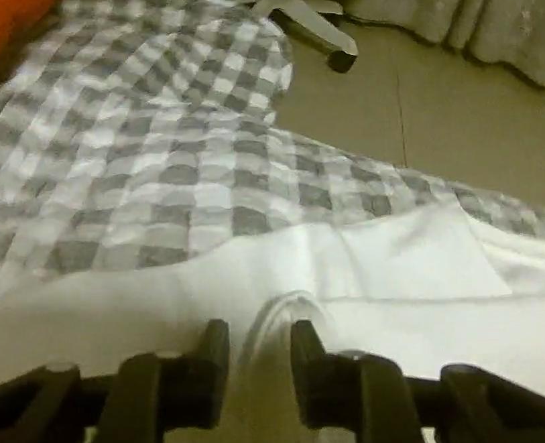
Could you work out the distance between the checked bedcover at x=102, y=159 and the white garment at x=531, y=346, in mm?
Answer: That's roughly 222 millimetres.
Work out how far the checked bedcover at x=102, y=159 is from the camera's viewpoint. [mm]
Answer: 246 millimetres, roughly.
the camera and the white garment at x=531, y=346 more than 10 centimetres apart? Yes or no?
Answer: yes
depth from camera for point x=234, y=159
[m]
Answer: I'd estimate 0.252 metres.
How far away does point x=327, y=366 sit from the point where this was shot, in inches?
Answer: I'd say 4.2 inches.
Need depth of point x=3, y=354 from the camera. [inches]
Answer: Maybe 5.5 inches.
